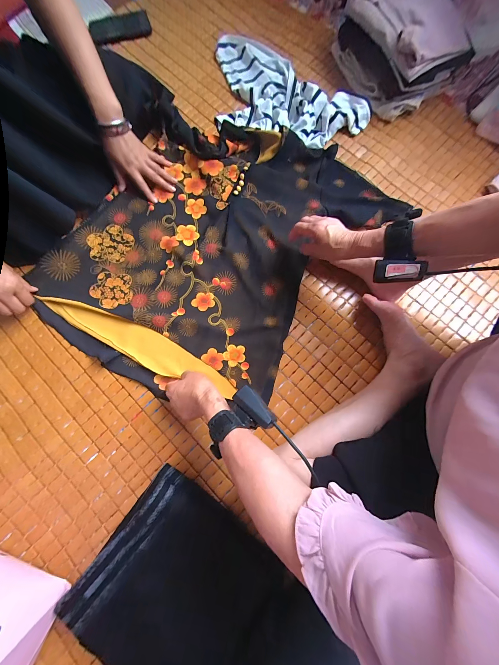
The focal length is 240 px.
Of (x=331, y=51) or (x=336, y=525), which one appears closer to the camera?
(x=336, y=525)

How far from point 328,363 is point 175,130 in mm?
669

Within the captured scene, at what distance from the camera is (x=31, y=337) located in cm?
50.1

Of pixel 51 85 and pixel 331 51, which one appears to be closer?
pixel 51 85

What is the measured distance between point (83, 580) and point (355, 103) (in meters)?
1.10

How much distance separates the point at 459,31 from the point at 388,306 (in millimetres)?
790

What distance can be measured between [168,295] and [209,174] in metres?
0.32

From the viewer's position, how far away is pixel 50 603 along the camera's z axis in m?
0.36

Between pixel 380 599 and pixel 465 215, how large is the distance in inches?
15.72

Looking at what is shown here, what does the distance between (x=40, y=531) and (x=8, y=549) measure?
0.156 ft

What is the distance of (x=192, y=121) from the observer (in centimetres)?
64.3

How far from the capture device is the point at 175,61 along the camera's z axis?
68.9 cm

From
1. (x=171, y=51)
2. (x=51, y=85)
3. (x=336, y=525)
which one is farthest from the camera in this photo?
(x=171, y=51)

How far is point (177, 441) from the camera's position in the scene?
459 millimetres

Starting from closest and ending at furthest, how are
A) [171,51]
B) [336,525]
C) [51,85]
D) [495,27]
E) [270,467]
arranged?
[336,525], [270,467], [51,85], [495,27], [171,51]

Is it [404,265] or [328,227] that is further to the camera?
[328,227]

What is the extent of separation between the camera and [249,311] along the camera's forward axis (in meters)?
0.51

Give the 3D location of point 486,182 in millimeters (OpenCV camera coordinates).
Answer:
(565, -358, 571)

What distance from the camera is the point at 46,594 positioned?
36.6 centimetres

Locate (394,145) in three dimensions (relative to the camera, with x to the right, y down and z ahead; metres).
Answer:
(0.367, -0.474, 0.608)

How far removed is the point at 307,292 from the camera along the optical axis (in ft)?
1.74

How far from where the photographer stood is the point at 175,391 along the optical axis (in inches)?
15.93

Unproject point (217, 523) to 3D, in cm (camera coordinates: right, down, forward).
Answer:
(-5.6, 33.0, 41.4)
